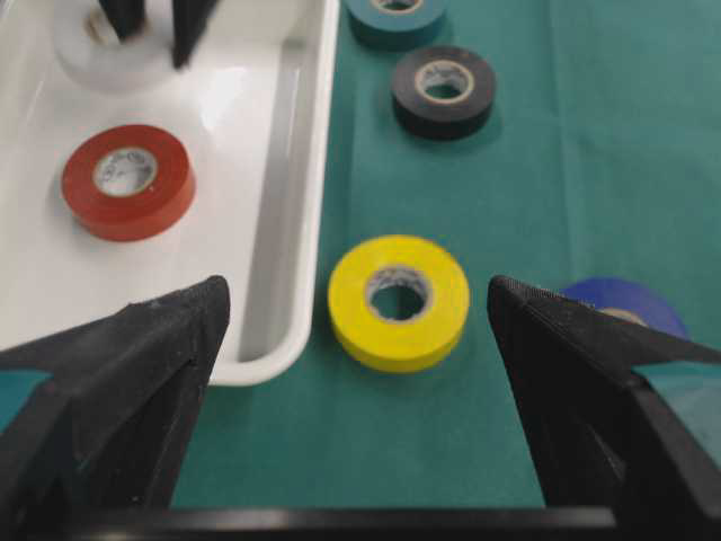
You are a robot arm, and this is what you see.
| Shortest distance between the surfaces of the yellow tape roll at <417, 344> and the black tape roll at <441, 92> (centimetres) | 8.7cm |
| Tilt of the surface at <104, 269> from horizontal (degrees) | 0 deg |
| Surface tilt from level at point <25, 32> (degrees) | 72 deg |
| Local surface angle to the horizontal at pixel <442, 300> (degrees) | 4 deg |
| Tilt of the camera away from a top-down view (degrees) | 31 deg |
